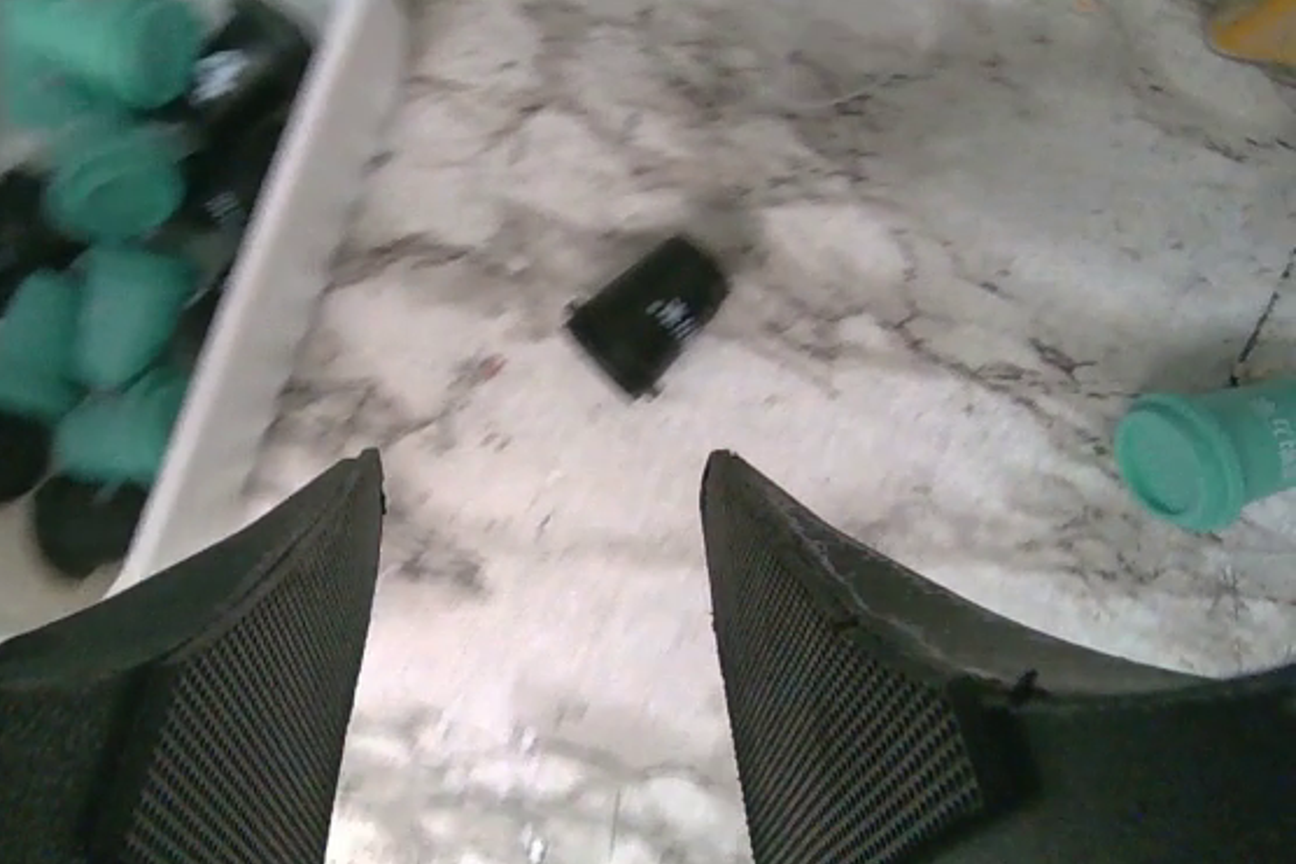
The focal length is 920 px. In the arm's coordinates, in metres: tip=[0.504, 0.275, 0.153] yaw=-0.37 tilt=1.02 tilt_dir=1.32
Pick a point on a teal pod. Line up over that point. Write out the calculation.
Teal pod: at (1210, 452)
Spot straight below the gripper: (626, 485)
Error right in the image ≈ 0.146 m
Error up in the image ≈ 0.006 m
Image right, in the arm's axes = (cos(yaw), sin(yaw)) = (cos(-0.37), sin(-0.37)) = (0.932, -0.362)
Image up, in the arm's axes = (-sin(yaw), cos(yaw)) = (0.362, 0.932)
Move = error right × image right + error up × image up = 0.146 × (0.932, -0.362) + 0.006 × (0.362, 0.932) = (0.138, -0.047) m
Goal = tip + move = (0.504, 0.275) + (0.138, -0.047) = (0.642, 0.228) m
Length of the move = √(0.138² + (-0.047)²) = 0.146 m
Lined up to begin with (within 0.02 m)? 0.146 ≥ 0.02, so no
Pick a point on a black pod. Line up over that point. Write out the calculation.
Black pod: at (649, 315)
Spot straight below the gripper: (626, 485)
Error right in the image ≈ 0.010 m
Error up in the image ≈ 0.045 m
Image right, in the arm's axes = (cos(yaw), sin(yaw)) = (cos(-0.37), sin(-0.37)) = (0.932, -0.362)
Image up, in the arm's axes = (-sin(yaw), cos(yaw)) = (0.362, 0.932)
Move = error right × image right + error up × image up = 0.010 × (0.932, -0.362) + 0.045 × (0.362, 0.932) = (0.026, 0.038) m
Goal = tip + move = (0.504, 0.275) + (0.026, 0.038) = (0.530, 0.313) m
Length of the move = √(0.026² + 0.038²) = 0.046 m
Lined up to begin with (within 0.02 m)? 0.046 ≥ 0.02, so no
